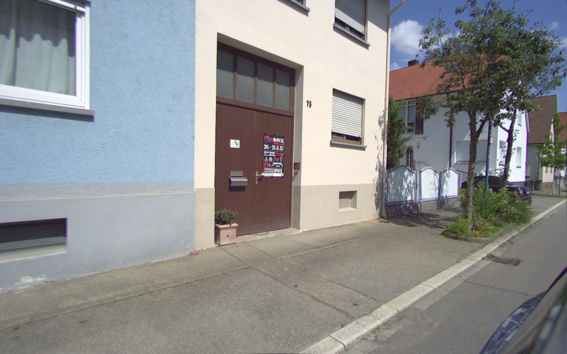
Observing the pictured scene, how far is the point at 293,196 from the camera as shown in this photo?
6.57 meters

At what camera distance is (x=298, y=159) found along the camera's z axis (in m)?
6.55

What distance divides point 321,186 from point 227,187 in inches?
95.5

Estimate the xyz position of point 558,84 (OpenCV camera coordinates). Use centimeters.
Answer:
(855, -263, 898)

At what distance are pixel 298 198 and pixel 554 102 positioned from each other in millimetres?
37704

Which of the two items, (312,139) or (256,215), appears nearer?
(256,215)

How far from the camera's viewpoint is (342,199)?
7.67 meters

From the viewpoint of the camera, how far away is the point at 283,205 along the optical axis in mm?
6451

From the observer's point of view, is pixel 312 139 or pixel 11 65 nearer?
pixel 11 65

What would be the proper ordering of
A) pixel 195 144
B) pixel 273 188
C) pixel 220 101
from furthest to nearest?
pixel 273 188, pixel 220 101, pixel 195 144

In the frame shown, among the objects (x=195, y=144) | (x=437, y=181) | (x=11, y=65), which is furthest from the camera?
(x=437, y=181)

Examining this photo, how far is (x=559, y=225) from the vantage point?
29.0ft

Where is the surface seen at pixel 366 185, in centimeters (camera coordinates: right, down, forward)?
(243, 31, 819)

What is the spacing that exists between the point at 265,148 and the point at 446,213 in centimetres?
760

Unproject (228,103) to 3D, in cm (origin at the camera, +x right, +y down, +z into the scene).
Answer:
(-95, -124, 543)

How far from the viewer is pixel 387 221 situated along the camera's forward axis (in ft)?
26.8

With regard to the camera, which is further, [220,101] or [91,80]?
[220,101]

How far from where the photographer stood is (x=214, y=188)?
16.7 ft

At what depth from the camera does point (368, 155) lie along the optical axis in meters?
8.25

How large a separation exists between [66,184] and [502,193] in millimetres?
10361

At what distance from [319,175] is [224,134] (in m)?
2.56

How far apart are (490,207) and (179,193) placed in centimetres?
880

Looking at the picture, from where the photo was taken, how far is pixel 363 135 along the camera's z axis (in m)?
8.17
